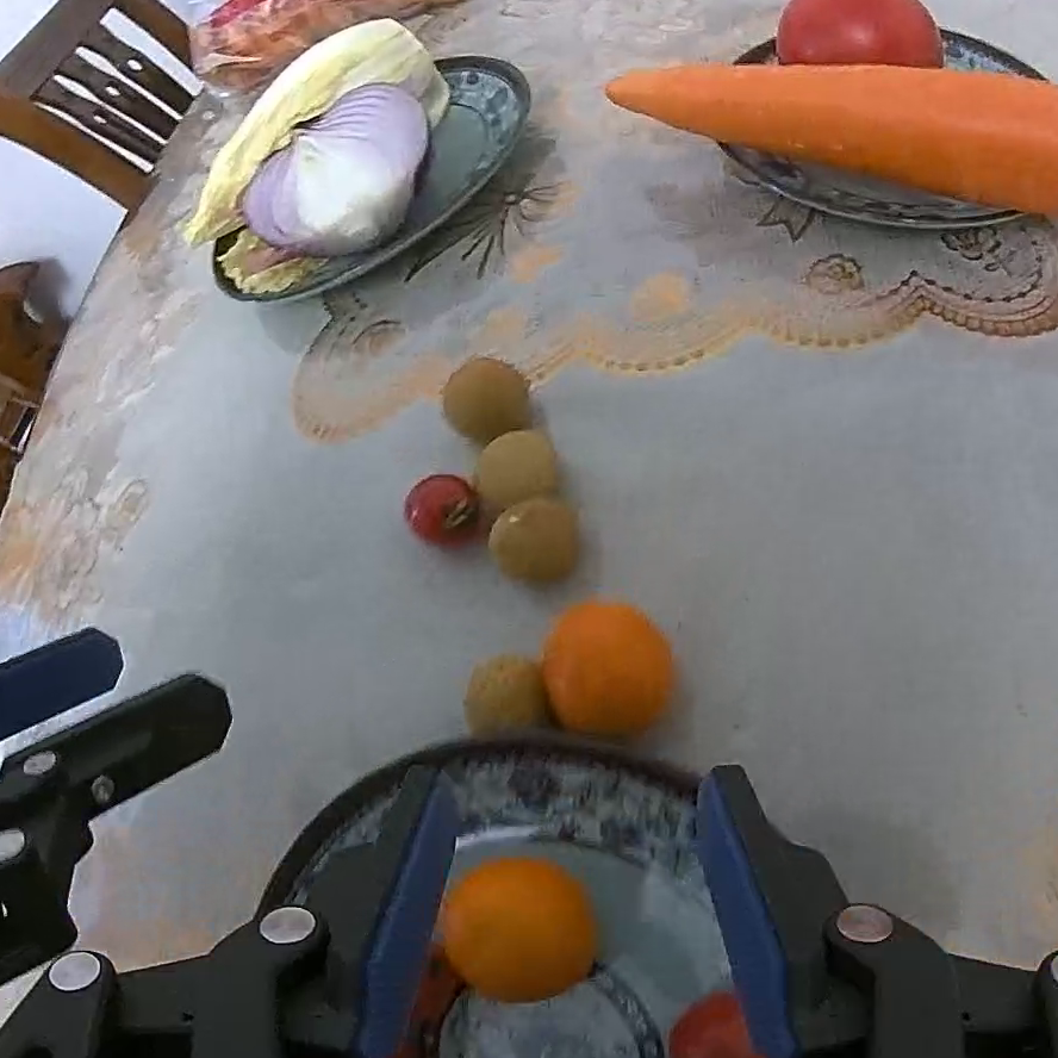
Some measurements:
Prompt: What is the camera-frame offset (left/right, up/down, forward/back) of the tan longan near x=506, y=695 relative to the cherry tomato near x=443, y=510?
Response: 2.1 cm right, 5.0 cm down, 2.8 cm back

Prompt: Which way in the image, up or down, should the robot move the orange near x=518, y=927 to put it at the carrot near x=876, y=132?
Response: Up

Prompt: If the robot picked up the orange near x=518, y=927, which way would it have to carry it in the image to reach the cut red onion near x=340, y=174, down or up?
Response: Up

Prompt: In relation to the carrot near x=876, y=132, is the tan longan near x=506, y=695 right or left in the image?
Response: Left

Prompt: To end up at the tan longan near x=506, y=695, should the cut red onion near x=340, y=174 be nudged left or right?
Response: Right

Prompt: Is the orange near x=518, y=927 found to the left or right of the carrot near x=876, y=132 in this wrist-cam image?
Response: Left

